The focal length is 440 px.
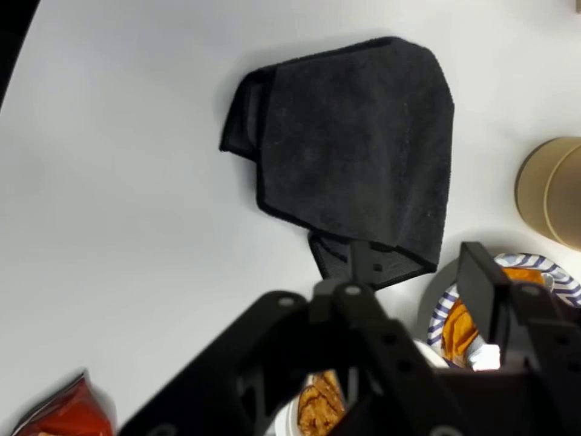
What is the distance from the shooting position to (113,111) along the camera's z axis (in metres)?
0.358

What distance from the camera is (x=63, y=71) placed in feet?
1.151

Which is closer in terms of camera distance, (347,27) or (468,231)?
(347,27)

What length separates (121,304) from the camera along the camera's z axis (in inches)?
15.37

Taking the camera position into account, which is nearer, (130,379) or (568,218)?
(568,218)

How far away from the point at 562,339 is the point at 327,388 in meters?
0.320

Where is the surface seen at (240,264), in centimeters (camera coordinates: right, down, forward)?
(-4.2, 4.0, 38.7)

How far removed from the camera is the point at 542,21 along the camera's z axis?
35.5cm

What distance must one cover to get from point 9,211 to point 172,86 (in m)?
0.162

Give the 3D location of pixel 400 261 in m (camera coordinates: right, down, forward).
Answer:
(0.097, 0.039, 0.384)

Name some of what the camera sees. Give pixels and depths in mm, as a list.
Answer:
- towel (357, 143): 343 mm

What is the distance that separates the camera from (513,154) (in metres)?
0.378

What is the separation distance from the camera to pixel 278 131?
1.135 ft

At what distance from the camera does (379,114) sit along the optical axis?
345 mm

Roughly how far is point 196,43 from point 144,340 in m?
0.250

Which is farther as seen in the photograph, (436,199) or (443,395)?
(436,199)

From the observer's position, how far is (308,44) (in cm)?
35.2

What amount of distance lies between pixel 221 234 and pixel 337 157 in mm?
118
